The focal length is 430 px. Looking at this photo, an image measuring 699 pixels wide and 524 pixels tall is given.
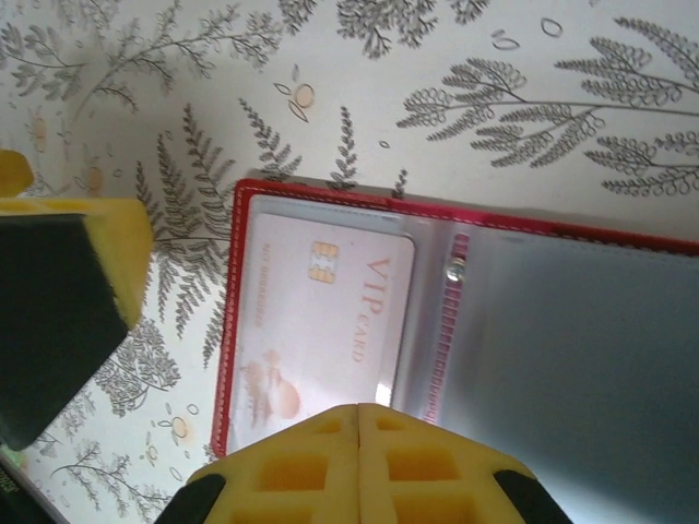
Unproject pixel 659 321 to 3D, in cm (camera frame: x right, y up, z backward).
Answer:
(6.6, -1.3, -9.1)

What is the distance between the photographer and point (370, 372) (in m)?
0.121

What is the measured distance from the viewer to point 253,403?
0.463 feet

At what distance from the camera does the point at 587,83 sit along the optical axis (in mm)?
96

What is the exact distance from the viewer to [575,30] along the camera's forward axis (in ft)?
0.316

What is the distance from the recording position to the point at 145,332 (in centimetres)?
18.8

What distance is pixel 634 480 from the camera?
0.312 feet

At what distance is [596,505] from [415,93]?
0.369 ft

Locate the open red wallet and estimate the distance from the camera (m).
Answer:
(436, 317), 0.116 m

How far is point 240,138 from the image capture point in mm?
151

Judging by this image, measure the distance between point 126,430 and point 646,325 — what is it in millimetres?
216

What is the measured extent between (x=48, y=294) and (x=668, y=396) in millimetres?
140

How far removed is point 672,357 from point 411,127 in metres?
0.083

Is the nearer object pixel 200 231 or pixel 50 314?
pixel 50 314

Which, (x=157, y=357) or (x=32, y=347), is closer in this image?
(x=32, y=347)

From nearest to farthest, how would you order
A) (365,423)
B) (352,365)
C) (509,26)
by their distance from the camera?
(365,423) < (509,26) < (352,365)

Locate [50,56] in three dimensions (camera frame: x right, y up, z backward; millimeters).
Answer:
(-152, 103, -212)

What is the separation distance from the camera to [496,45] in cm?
10.5
